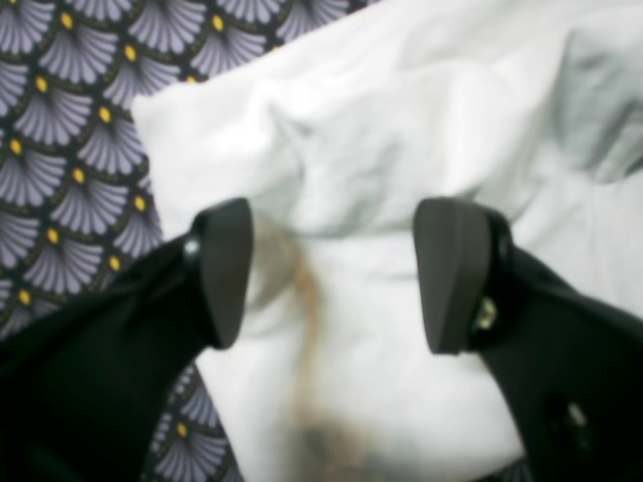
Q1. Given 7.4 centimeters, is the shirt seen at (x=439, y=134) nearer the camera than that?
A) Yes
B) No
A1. B)

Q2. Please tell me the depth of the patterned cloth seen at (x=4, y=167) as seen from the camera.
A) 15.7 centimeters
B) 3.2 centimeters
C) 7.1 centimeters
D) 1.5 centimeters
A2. A)

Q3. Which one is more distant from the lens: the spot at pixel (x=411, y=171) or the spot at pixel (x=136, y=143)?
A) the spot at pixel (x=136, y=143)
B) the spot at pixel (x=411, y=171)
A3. A)

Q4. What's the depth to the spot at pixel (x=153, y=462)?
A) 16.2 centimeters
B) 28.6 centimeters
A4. A)

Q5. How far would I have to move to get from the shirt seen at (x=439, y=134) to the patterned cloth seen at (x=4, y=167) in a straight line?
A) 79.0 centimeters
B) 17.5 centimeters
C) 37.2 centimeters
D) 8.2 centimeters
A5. B)

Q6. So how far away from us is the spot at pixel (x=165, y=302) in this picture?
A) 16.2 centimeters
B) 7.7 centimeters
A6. B)

